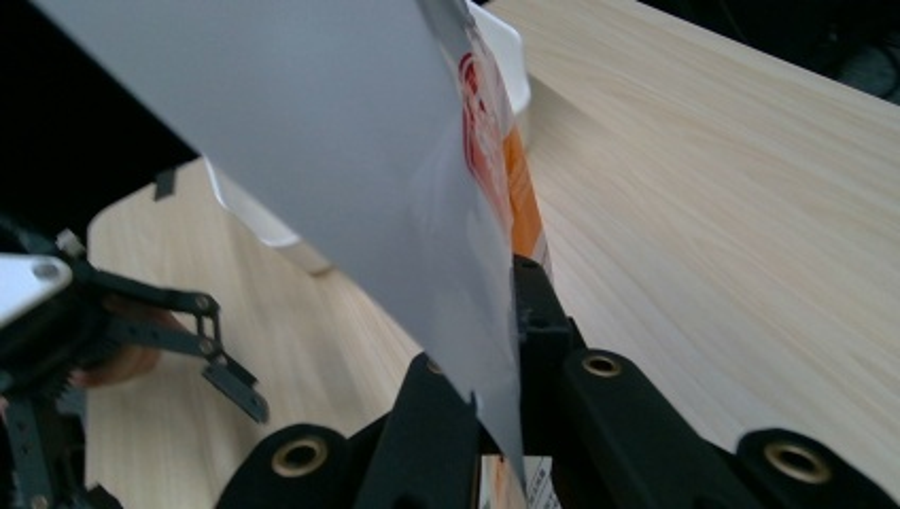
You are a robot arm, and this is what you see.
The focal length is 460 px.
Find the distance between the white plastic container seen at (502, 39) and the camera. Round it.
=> 34 centimetres
